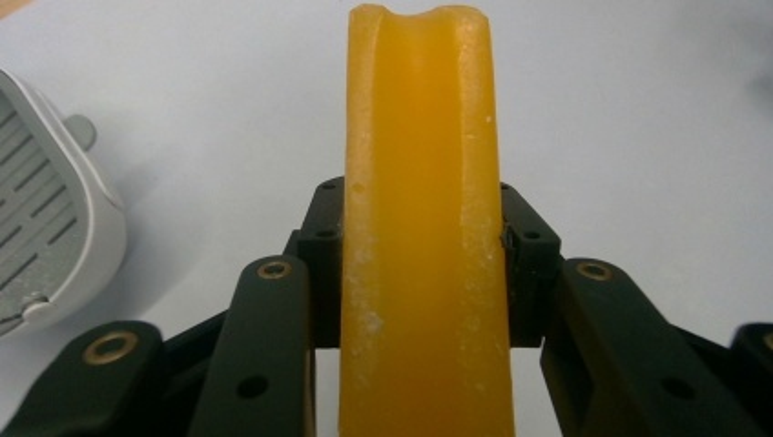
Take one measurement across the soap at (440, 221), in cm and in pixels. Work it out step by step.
Real span ~ 3.3 cm
Endpoints: (343, 221), (502, 221)
Span in the image = 502 - 343 = 159 px
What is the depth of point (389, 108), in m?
0.086
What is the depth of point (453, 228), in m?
0.081
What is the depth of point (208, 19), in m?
0.256
